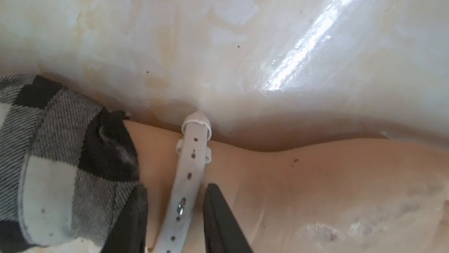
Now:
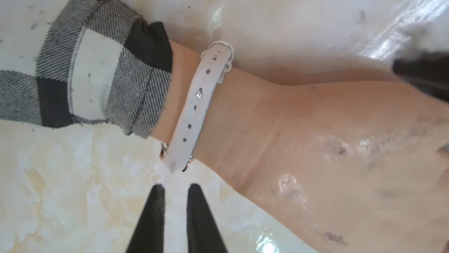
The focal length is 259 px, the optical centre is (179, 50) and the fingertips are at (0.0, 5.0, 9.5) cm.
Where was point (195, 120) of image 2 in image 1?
[179, 231]
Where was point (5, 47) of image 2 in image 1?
out of view
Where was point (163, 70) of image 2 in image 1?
[129, 181]
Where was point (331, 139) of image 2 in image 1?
[320, 227]
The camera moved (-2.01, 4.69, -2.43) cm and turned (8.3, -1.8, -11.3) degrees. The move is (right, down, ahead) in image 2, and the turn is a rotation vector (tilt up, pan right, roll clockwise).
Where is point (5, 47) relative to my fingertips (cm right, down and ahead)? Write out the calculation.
In image 1: out of view, so can't triangulate
Estimated depth ≈ 11.7 cm
Right of the camera = (x - centre x) · depth / focal length = (5 - 179) · 11.7 / 259 = -7.9 cm
Down from the camera = (y - centre y) · depth / focal length = (47 - 50) · 11.7 / 259 = -0.1 cm
From the fingertips = (right, down, depth) - fingertips = (-7.9, -0.1, 11.7) - (0.0, 5.0, 9.5) = (-7.9, -5.1, 2.2) cm
Would the fingertips close on that exact spot? no
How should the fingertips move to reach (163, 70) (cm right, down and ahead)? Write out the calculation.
In image 1: (129, 181)
Lens distortion: small
With the camera's turn undone = (129, 181) rotated by (-8.3, 1.8, 11.3) degrees = (103, 218)
Parallax in y = 218 - 70 = 148 px
Pixels from centre = 218 - 50 = 168 px
Depth = (focal length · move down - pixels from centre · move ahead) / parallax = (259 · 4.69 - 168 · (-2.43)) / 148 = (1214.71 - (-408.24)) / 148 = 1622.95 / 148 = 11.0 cm
Right of the camera = (x - centre x) · depth / focal length = (163 - 179) · 11.0 / 259 = -0.7 cm
Down from the camera = (y - centre y) · depth / focal length = (70 - 50) · 11.0 / 259 = 0.8 cm
From the fingertips = (right, down, depth) - fingertips = (-0.7, 0.8, 11.0) - (0.0, 5.0, 9.5) = (-0.7, -4.2, 1.5) cm
Would the fingertips close on that exact spot? no
